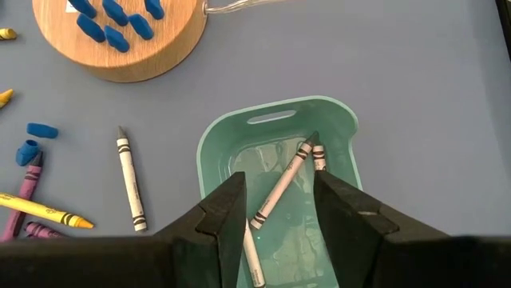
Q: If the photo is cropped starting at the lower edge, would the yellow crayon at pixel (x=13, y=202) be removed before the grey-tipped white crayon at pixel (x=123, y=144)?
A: yes
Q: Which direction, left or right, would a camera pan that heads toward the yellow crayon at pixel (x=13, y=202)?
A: left
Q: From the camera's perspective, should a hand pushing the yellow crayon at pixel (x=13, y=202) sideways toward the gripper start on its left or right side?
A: left
